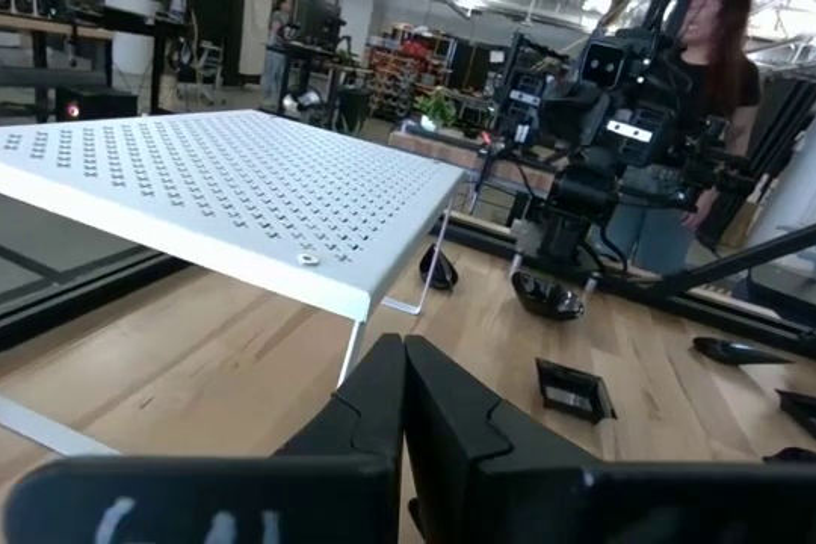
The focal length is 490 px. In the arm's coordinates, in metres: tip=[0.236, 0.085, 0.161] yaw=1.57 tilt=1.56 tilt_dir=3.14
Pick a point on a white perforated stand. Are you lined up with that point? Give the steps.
White perforated stand: at (194, 191)
Going straight down, the gripper lands: below the image
Error right in the image: about -0.095 m
Error up in the image: about 0.144 m
Image right, in the arm's axes = (cos(yaw), sin(yaw)) = (cos(1.57), sin(1.57)) = (0.001, 1.000)
Image up, in the arm's axes = (-sin(yaw), cos(yaw)) = (-1.000, 0.001)
Move = error right * image right + error up * image up = -0.095 * (0.001, 1.000) + 0.144 * (-1.000, 0.001) = (-0.144, -0.095) m
New position = tip + move = (0.236, 0.085) + (-0.144, -0.095) = (0.092, -0.010) m
Length of the move = sqrt((-0.144)^2 + (-0.095)^2) = 0.173 m
Lined up (within 0.02 m)? 0.173 >= 0.02, so no
